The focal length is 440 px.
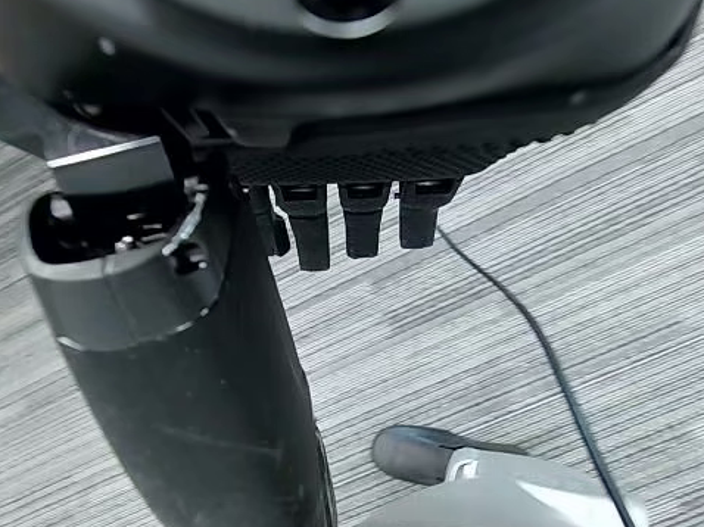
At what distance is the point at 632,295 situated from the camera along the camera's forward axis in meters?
0.564

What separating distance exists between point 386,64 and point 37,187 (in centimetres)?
83.8

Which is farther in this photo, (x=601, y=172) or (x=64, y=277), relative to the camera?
(x=601, y=172)

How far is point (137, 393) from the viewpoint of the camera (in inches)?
2.65

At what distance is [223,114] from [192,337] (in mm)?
32

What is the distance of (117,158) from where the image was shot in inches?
2.28

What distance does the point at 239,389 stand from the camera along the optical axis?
73 mm

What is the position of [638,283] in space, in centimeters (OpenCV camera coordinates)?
(34.2, 2.6, 56.6)

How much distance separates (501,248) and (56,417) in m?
0.673

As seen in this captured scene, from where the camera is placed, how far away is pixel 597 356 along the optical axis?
0.550 m

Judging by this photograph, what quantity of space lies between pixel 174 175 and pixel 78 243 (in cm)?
1.8

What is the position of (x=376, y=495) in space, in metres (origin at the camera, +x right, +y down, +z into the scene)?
(0.030, 0.287, 0.533)

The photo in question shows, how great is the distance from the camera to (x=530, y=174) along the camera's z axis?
613 millimetres

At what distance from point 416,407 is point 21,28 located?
1.840 feet

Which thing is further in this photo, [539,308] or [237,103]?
[539,308]

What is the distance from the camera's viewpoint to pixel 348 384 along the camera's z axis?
57.4cm

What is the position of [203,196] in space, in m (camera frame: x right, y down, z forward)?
(-0.021, -0.009, 0.062)

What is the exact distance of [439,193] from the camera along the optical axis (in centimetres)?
11.5

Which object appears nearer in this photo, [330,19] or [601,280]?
[330,19]

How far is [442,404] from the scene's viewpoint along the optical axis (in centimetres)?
55.3

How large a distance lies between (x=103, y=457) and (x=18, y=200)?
1.461 feet
